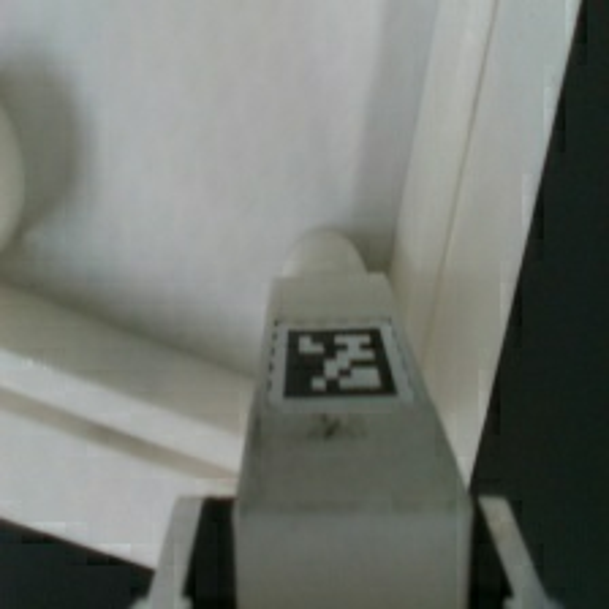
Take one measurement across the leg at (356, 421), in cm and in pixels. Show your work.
True size ≈ 3.0 cm
Endpoints: (251, 421), (439, 421)
Size in pixels = 439 − 251 = 188 px
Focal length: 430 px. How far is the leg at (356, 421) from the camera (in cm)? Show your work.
Distance from the camera = focal length × true size / size in pixels = 430 × 3.0 / 188 = 6.9 cm
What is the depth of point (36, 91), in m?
0.127
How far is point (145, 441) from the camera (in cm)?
12.0
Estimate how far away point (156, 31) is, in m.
0.125
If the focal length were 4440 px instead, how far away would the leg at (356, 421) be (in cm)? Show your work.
Distance from the camera = focal length × true size / size in pixels = 4440 × 3.0 / 188 = 70.9 cm
